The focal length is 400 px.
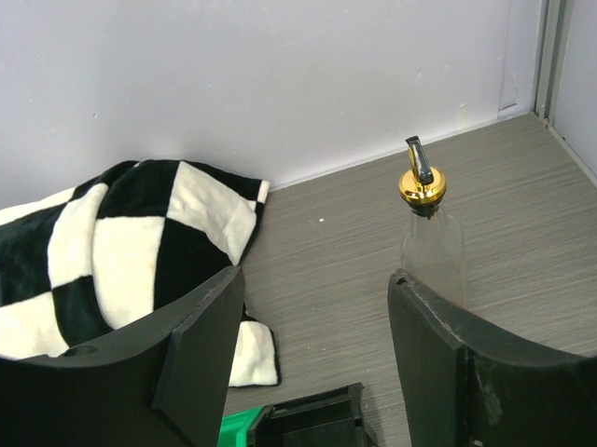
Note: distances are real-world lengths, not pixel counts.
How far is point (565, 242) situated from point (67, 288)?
628 mm

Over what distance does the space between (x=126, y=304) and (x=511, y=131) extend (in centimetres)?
63.7

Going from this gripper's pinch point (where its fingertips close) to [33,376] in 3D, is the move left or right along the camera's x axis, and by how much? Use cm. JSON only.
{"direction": "left", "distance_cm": 3.5}

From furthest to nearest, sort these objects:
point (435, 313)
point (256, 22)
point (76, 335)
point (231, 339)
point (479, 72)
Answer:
point (479, 72), point (256, 22), point (76, 335), point (231, 339), point (435, 313)

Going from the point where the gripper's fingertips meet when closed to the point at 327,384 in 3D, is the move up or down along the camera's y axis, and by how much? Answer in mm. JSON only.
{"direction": "down", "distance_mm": 178}

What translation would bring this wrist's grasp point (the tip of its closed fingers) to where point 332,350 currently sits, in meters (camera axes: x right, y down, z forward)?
(0.039, 0.145, 0.369)

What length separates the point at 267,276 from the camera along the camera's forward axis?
634mm

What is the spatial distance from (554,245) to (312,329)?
1.109ft

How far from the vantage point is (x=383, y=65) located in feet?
2.049

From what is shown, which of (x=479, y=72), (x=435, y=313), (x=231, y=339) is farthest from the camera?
(x=479, y=72)

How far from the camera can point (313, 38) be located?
590 mm

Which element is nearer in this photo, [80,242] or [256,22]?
[80,242]

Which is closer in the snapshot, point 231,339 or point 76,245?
point 231,339

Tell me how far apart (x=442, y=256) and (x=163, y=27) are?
492 millimetres

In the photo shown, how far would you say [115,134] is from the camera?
0.688 metres

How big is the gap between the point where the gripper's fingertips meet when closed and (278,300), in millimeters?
460

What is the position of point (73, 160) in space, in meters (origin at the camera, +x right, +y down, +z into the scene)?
(-0.390, -0.109, 0.720)

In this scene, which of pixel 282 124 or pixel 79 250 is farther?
pixel 282 124

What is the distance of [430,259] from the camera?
0.337 metres

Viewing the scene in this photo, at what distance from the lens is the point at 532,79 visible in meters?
0.651

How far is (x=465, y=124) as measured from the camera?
2.320 ft

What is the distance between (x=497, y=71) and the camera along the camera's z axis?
2.096 feet

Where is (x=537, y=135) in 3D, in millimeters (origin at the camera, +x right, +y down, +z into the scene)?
(388, -143, 631)

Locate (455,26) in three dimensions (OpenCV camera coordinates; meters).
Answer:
(0.234, -0.293, 0.586)

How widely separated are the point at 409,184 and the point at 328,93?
1.315 ft

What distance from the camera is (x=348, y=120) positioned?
0.692 metres

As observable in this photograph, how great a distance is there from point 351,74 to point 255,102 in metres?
0.160
